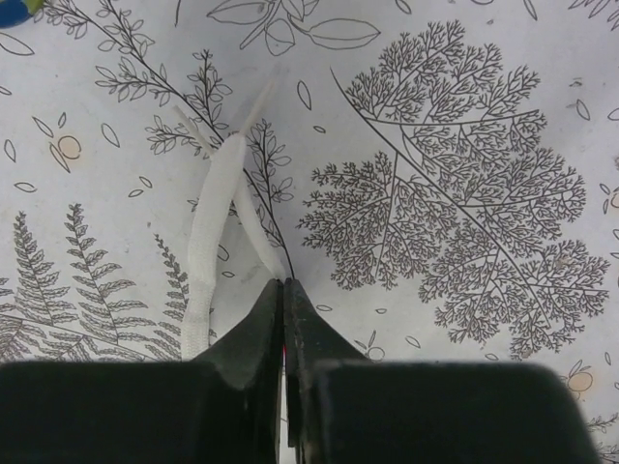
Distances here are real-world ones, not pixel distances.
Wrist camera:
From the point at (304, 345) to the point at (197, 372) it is 55 millimeters.
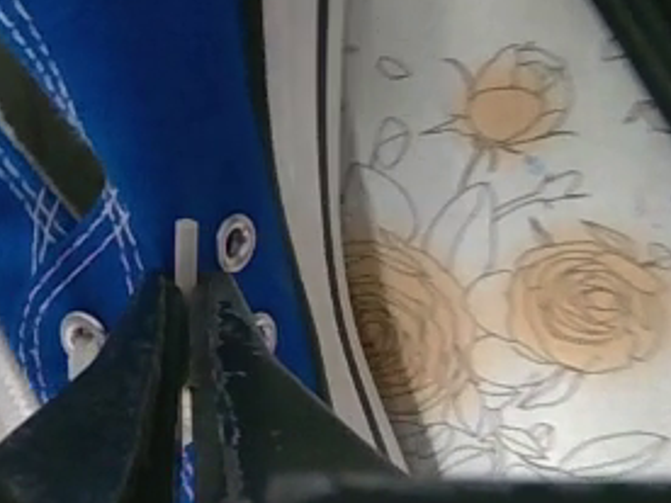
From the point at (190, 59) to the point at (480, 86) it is 59 millimeters.
